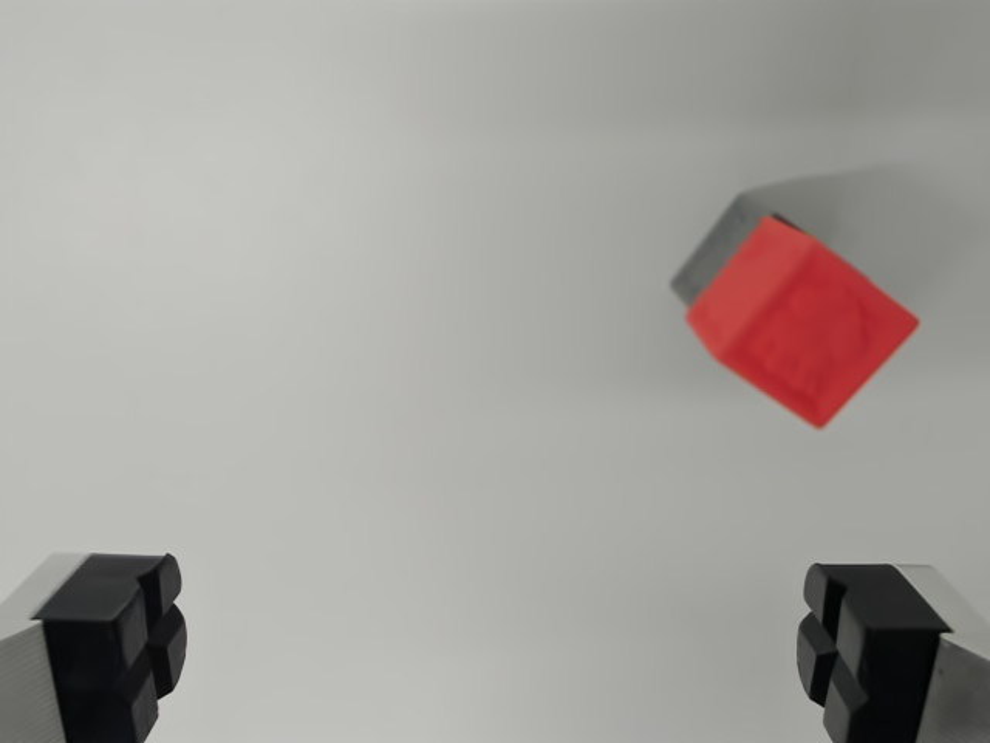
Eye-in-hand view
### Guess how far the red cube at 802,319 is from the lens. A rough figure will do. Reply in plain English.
Around 29 centimetres.

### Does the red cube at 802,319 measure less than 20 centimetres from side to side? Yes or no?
yes

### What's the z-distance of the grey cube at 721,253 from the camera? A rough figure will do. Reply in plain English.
The grey cube at 721,253 sits about 37 centimetres away.

